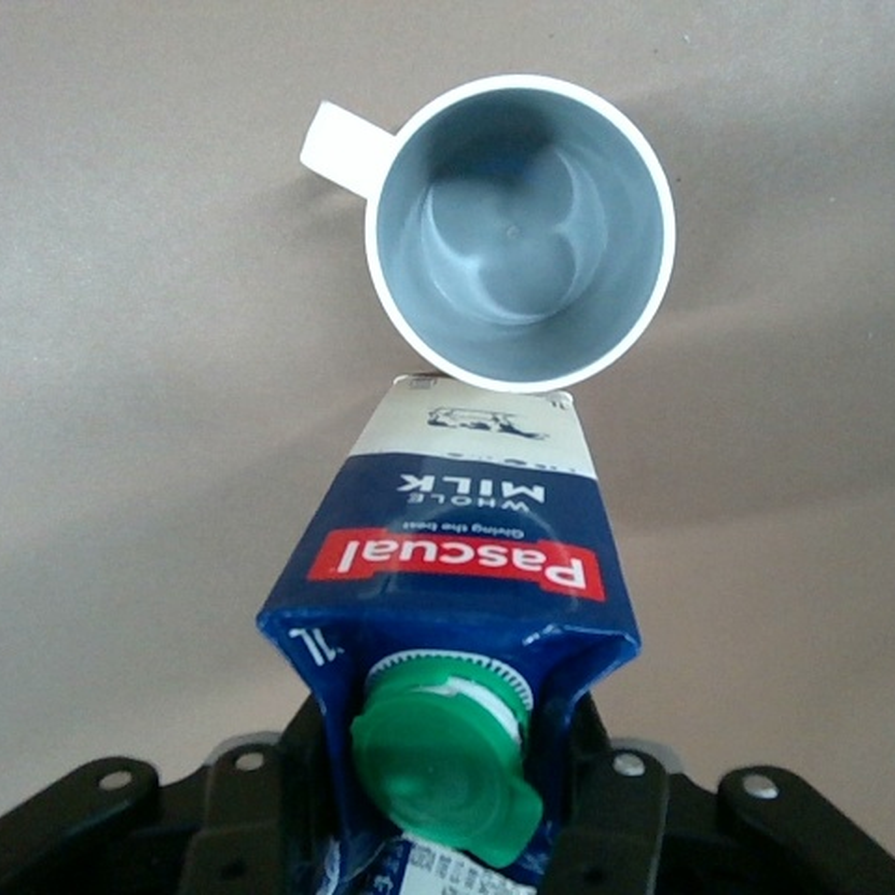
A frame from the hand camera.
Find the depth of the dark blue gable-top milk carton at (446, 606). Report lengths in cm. 12.5cm.
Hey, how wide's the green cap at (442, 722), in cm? 2.9cm.
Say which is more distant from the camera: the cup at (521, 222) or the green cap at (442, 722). The cup.
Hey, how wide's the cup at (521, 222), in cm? 7.9cm.
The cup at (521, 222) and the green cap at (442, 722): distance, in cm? 21.2cm.
